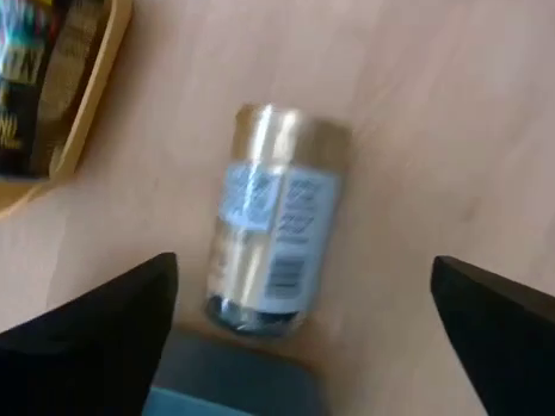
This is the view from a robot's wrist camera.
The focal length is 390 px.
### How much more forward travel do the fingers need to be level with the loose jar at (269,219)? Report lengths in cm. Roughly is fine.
7

